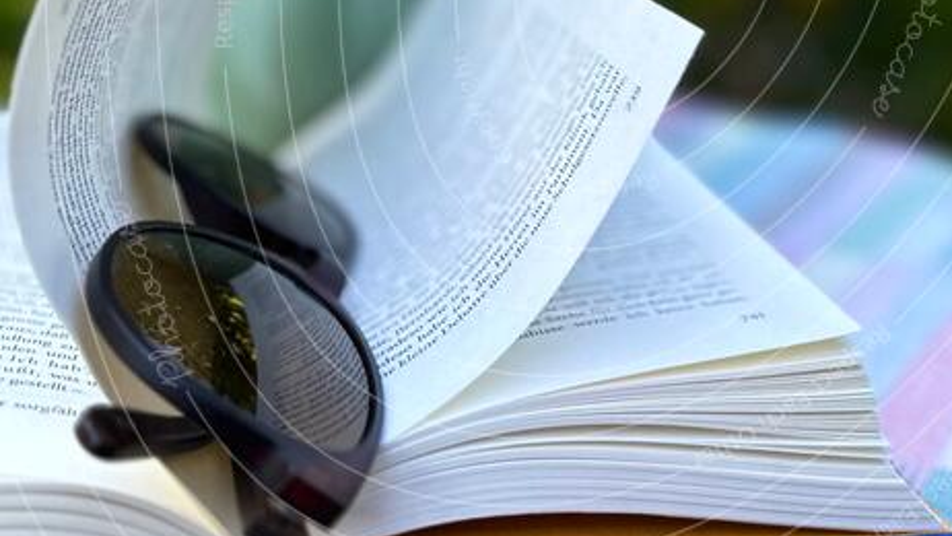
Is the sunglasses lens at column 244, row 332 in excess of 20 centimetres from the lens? Yes.
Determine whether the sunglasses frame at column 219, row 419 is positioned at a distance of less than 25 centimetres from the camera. No.
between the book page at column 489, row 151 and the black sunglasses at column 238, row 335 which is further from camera The book page.
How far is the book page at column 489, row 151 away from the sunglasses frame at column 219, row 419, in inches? 5.1 inches.
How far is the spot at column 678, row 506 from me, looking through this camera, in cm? 45.1 centimetres.
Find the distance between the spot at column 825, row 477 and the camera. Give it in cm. 45.5 centimetres.
